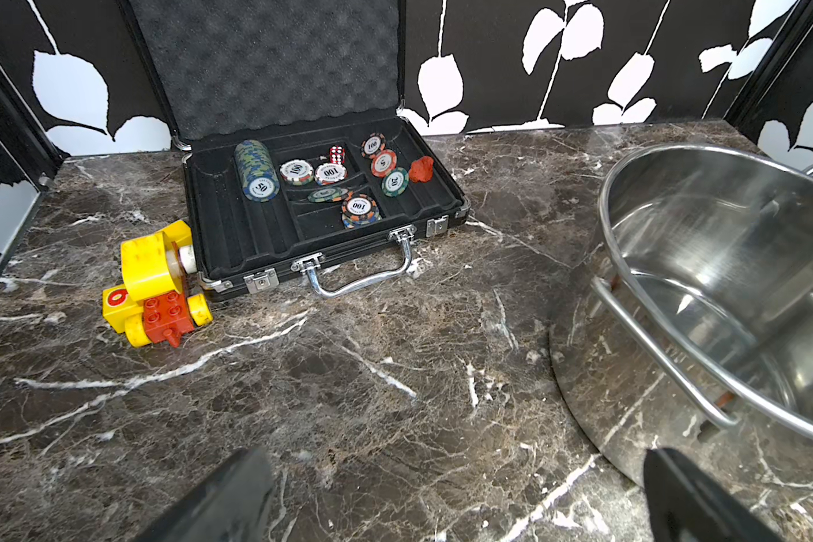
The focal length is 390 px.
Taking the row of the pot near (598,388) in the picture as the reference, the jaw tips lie below it.
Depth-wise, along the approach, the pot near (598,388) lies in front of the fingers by 15.7 centimeters.
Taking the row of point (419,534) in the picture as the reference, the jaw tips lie above it.
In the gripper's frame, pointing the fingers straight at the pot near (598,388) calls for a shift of 11.1 centimeters right and 13.9 centimeters down.
